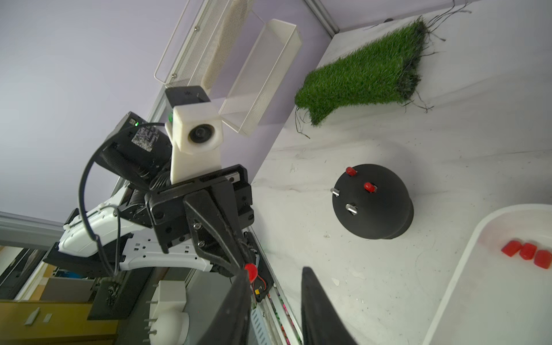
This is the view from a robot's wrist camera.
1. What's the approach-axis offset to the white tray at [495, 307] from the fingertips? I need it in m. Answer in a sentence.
The forward offset of the white tray at [495, 307] from the gripper's fingertips along the approach axis is 0.080 meters.
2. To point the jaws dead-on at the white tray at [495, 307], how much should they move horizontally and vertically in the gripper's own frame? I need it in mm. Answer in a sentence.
To line the gripper up with the white tray at [495, 307] in its own frame, it should move 269 millimeters right and 158 millimeters down.
